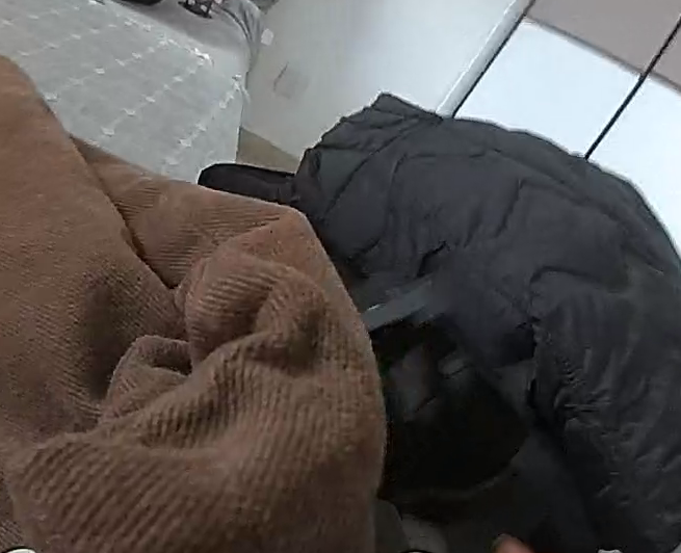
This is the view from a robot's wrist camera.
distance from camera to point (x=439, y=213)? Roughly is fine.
14 inches.
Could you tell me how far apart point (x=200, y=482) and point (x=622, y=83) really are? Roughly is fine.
57 inches.
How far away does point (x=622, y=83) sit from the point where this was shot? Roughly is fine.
50 inches.
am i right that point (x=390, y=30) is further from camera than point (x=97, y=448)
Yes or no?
Yes.
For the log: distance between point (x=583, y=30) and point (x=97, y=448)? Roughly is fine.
68 inches.
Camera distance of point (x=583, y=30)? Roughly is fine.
59 inches.
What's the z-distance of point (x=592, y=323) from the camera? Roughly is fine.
12 inches.
